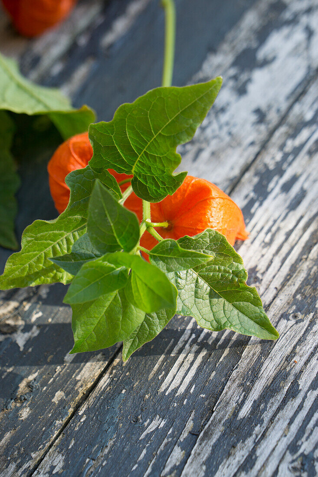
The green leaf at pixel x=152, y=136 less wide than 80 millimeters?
Yes.
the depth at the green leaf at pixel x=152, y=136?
The depth of the green leaf at pixel x=152, y=136 is 8.1 inches.
